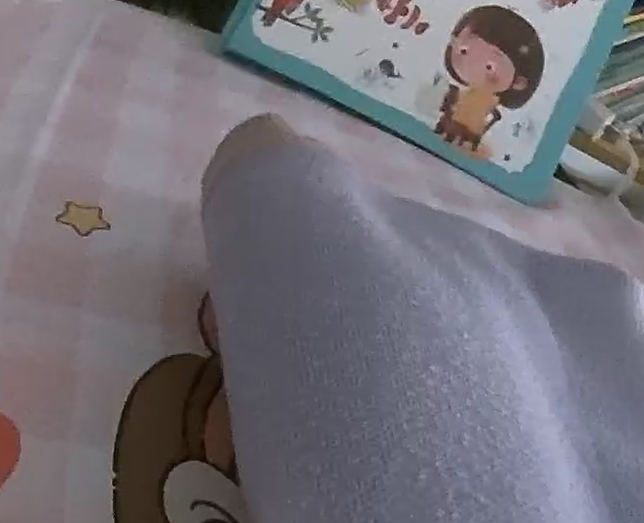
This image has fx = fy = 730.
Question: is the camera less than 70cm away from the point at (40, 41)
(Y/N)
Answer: Y.

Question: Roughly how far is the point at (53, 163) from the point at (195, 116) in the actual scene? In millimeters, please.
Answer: ~102mm.

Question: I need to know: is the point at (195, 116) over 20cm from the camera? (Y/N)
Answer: Y.

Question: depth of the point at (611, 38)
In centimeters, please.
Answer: ~49.6cm.

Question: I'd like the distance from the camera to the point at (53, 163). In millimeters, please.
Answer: ~277mm.

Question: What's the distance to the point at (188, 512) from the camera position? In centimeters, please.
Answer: ~17.8cm.

